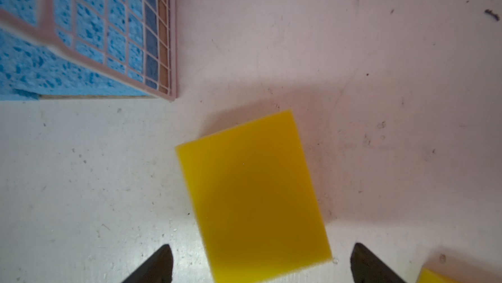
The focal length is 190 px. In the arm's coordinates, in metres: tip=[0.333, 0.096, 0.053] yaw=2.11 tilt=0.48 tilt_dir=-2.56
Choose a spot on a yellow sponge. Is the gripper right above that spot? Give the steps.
Yellow sponge: pixel (251, 194)
Where the gripper would land: (257, 239)
Gap right in the image ≈ -0.004 m
Gap up in the image ≈ 0.025 m
Image right, in the arm's axes = (cos(yaw), sin(yaw)) = (cos(2.11), sin(2.11)) = (-0.513, 0.858)
Image up, in the arm's axes = (-sin(yaw), cos(yaw)) = (-0.858, -0.513)
Move = gap right · image right + gap up · image up = -0.004 · (-0.513, 0.858) + 0.025 · (-0.858, -0.513) = (-0.019, -0.016) m
New position = tip + move = (0.333, 0.096) + (-0.019, -0.016) = (0.314, 0.080) m
Distance to move = √((-0.019)² + (-0.016)²) = 0.025 m
Lined up (within 0.02 m)? 0.025 ≥ 0.02, so no
